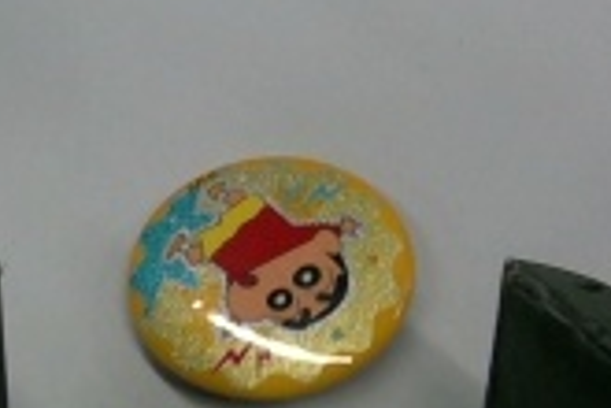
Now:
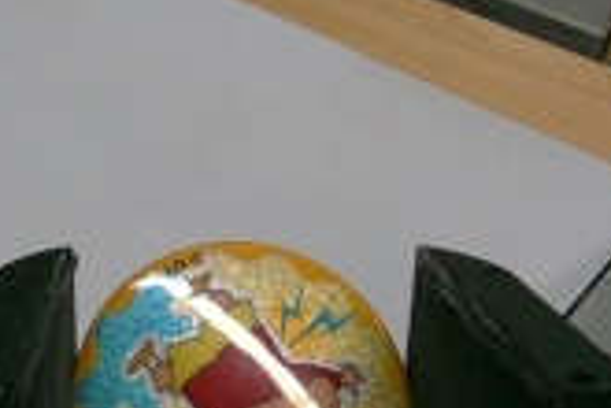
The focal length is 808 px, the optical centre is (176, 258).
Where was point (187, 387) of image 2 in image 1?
moved
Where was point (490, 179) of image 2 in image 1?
out of view
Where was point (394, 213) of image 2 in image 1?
out of view
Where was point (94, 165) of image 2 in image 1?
out of view
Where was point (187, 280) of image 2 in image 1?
moved
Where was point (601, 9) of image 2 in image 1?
out of view
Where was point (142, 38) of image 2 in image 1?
out of view
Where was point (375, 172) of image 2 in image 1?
out of view
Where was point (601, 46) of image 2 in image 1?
out of view
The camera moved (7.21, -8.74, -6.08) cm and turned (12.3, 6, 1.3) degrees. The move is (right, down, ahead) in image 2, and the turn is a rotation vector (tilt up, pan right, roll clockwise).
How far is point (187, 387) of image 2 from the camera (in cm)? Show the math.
Same point in image 1: it moved, so can't triangulate
Depth ≈ 8.8 cm
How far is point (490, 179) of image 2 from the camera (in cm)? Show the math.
Same point in image 1: out of view, so can't triangulate
Depth ≈ 31.7 cm
